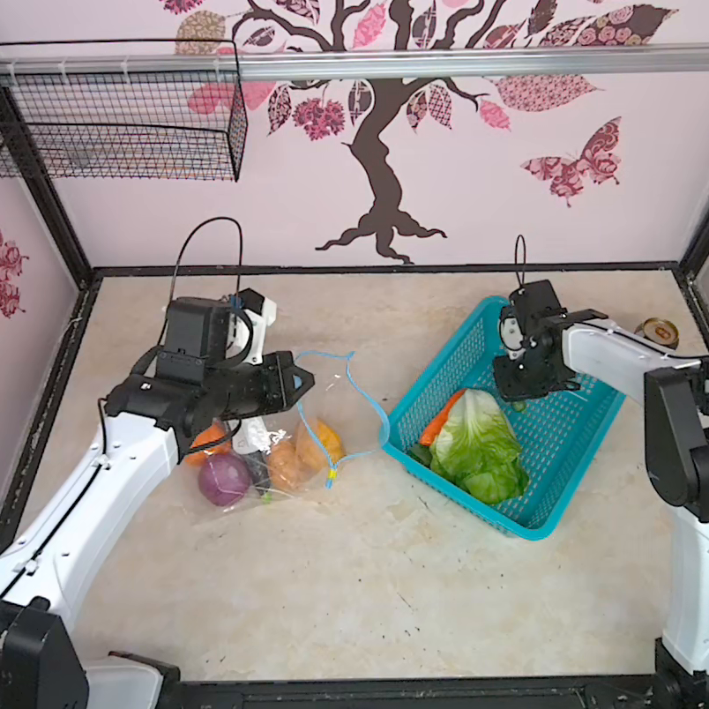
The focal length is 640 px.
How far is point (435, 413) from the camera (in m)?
1.005
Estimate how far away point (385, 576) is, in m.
0.877
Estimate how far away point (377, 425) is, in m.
0.865
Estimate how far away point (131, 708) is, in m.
0.611
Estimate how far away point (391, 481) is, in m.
0.953
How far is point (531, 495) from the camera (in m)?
0.946
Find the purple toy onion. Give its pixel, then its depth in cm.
(223, 477), 89.8 cm
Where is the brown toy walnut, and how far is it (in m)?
(284, 460), 0.914 m
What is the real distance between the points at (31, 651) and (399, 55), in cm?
87.2
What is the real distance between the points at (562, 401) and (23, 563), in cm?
82.7
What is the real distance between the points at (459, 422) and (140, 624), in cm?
51.3
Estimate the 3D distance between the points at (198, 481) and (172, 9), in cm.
67.0
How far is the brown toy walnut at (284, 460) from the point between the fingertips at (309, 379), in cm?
16.2
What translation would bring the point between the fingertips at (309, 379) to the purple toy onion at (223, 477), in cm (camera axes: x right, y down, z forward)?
-12.8, 14.4, 8.0
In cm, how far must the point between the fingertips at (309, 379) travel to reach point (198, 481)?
25.0
